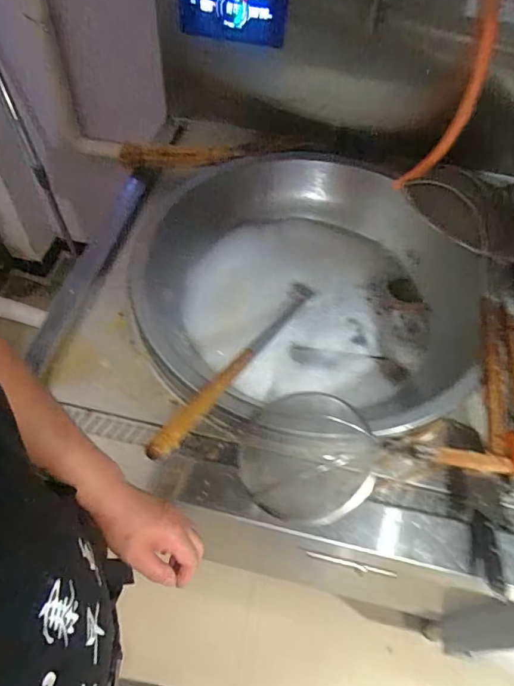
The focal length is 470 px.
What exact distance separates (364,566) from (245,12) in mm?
1260

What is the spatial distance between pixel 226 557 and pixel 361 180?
3.278ft

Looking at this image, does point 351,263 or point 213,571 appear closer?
point 351,263

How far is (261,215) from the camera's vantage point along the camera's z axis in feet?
4.061

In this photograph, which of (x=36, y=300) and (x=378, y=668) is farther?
(x=36, y=300)

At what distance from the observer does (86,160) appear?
1551mm

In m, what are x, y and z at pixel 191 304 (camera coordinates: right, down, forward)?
(-0.160, -0.092, 1.132)

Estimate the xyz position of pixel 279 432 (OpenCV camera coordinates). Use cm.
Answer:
(3.9, 15.5, 81.1)

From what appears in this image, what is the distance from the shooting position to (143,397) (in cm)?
88.7

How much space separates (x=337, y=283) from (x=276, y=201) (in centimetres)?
25.8

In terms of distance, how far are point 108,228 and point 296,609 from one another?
55.44 inches

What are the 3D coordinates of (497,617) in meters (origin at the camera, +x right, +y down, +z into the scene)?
(0.495, 0.565, 0.968)

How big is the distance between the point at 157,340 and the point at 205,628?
84.9 centimetres

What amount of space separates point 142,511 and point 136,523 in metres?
0.015

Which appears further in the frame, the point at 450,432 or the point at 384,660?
the point at 384,660

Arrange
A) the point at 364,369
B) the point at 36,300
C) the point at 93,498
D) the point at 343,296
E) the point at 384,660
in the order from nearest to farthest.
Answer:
the point at 93,498
the point at 364,369
the point at 343,296
the point at 384,660
the point at 36,300

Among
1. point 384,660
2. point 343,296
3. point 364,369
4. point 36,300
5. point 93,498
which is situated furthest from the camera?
point 36,300

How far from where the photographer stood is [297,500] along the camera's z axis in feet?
2.364

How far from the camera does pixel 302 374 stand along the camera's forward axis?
39.75 inches

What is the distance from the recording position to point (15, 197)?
1.636 meters

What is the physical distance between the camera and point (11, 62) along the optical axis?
4.407ft

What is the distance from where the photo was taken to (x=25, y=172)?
153.9cm

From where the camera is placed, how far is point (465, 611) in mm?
1025
